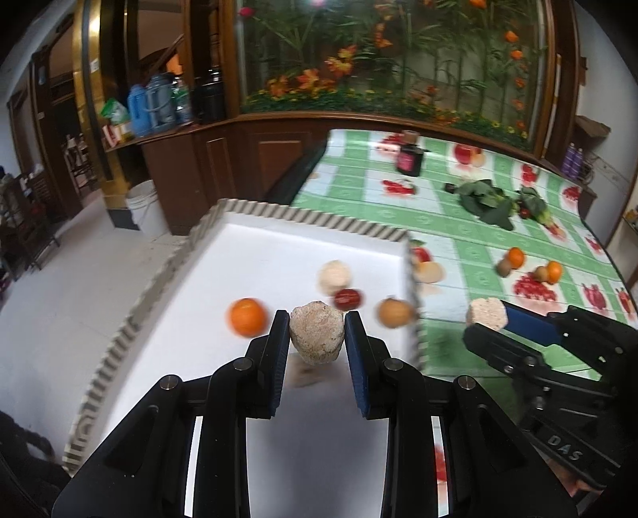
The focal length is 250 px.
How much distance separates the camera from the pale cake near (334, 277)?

From the viewpoint of this photo, the pale cake near (334, 277) is 22cm away.

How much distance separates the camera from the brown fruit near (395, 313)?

From the viewpoint of this photo, the brown fruit near (395, 313) is 19cm away.

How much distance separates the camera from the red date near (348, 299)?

From the viewpoint of this photo, the red date near (348, 299) is 21cm away.

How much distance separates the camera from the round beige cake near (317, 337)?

From the viewpoint of this photo, the round beige cake near (317, 337) is 11cm away.

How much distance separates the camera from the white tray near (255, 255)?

From the viewpoint of this photo, the white tray near (255, 255) is 26cm away.

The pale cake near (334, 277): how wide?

The true width of the pale cake near (334, 277) is 3cm.

